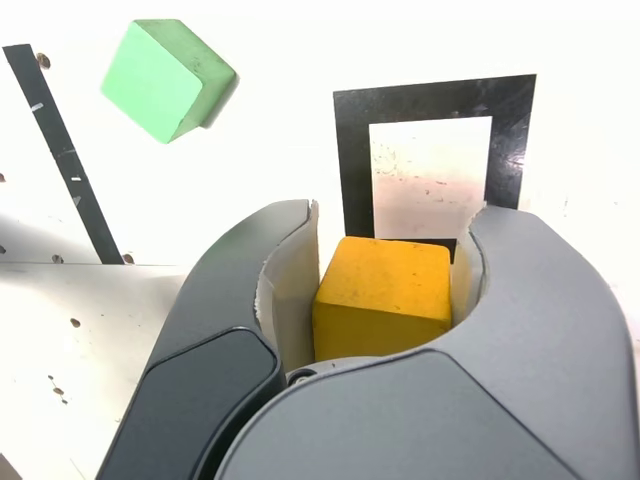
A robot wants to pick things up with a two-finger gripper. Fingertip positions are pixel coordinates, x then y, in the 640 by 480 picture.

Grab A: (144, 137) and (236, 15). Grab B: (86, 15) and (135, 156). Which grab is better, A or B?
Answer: A

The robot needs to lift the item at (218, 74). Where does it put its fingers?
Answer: [[170, 4], [190, 140]]

